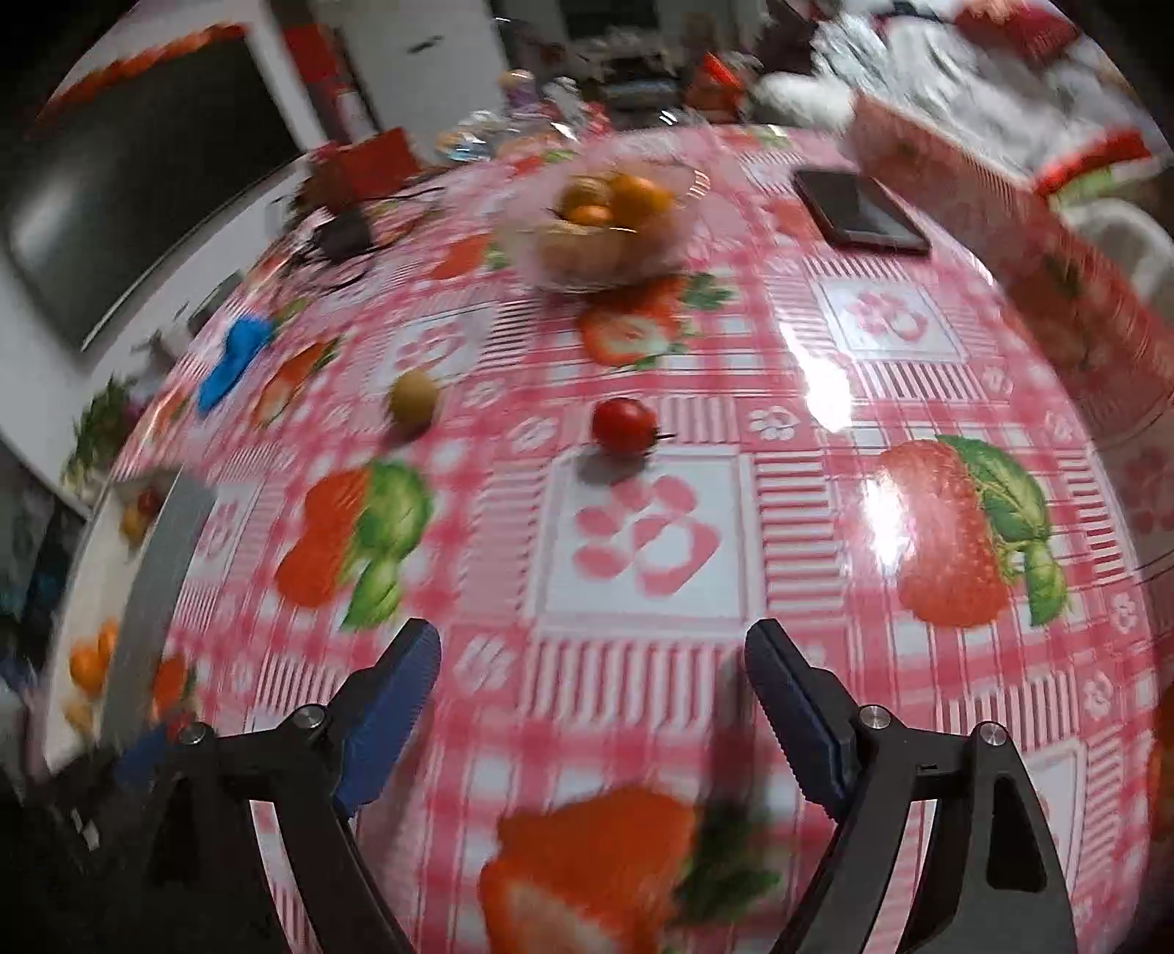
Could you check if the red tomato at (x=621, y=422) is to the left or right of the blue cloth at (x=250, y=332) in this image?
right
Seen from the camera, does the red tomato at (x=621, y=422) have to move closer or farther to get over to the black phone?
farther
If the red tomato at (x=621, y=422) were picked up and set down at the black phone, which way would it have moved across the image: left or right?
right
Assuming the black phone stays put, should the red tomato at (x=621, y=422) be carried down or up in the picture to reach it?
up
